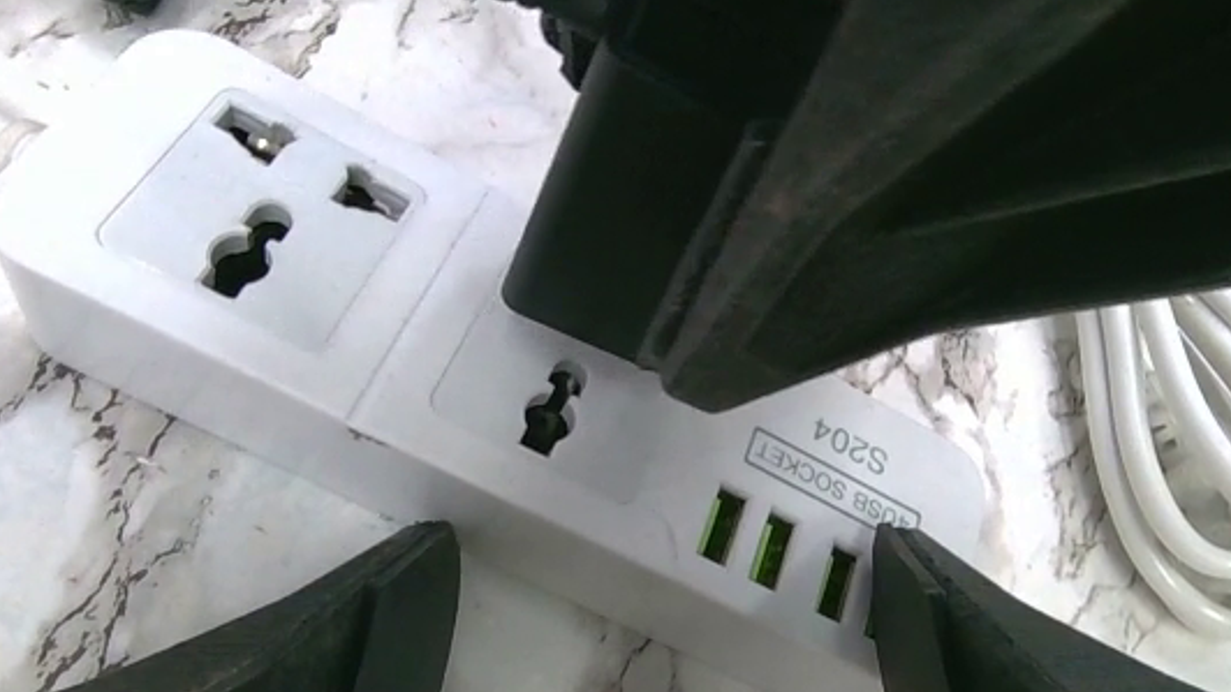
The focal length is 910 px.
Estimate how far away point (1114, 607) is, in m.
0.211
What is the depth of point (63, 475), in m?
0.138
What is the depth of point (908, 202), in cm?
7.4
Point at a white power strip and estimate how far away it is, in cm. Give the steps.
Position in the image: (225, 246)
Edge pixels: (34, 144), (866, 584)
Span in the image = sqrt((866 - 34)**2 + (584 - 144)**2) = 941 px
Physical span ~ 13.8 cm
Distance from the camera = focal length * physical span / span in the image = 910 * 13.8 / 941 = 13.3 cm
